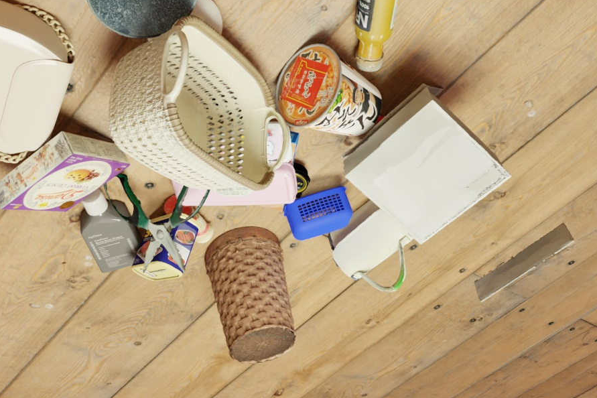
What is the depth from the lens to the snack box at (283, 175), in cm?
100.4
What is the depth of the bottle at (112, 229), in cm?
104.6
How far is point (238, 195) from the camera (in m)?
0.945
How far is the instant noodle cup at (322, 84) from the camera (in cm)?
90.7
